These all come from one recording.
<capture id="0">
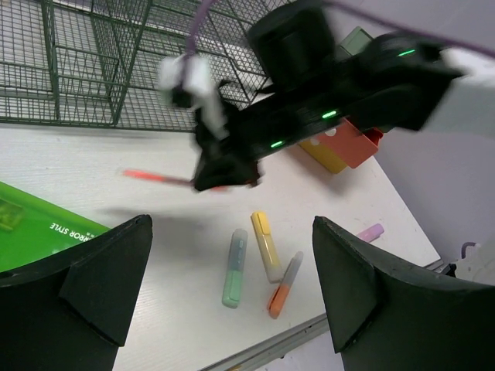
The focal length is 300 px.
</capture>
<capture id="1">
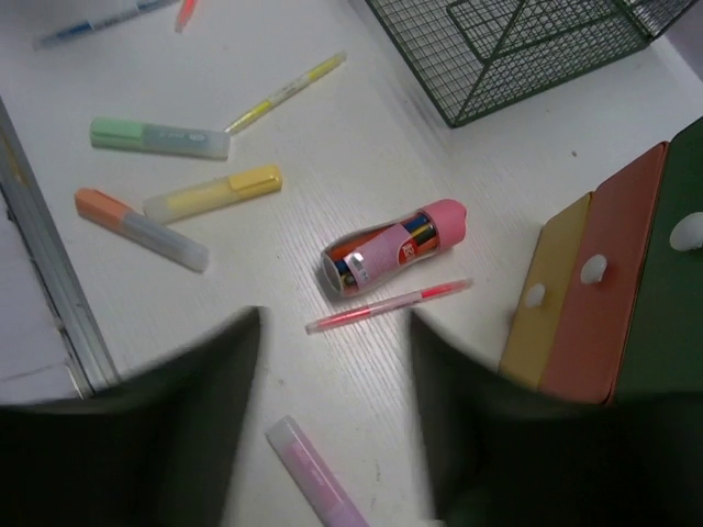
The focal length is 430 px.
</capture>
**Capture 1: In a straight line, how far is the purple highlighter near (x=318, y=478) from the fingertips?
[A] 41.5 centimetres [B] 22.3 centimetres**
B

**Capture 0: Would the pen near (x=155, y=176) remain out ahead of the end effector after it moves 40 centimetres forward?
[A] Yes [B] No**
B

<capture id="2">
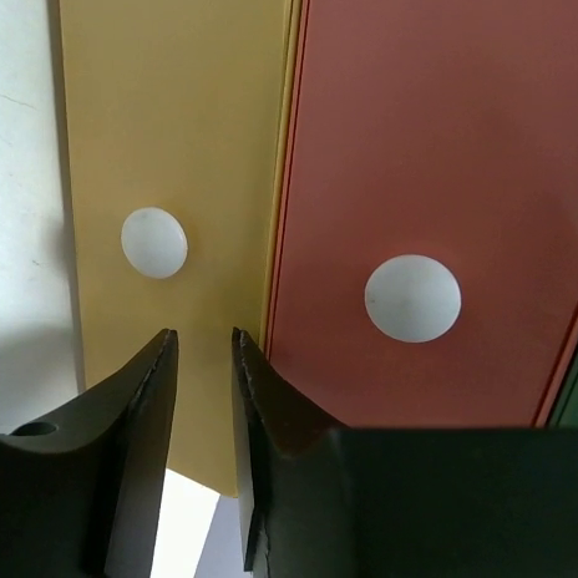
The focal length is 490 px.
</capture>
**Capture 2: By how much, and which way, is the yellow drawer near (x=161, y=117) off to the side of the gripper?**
left 1.1 centimetres

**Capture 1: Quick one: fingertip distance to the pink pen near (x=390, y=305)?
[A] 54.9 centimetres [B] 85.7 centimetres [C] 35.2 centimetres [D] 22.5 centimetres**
D

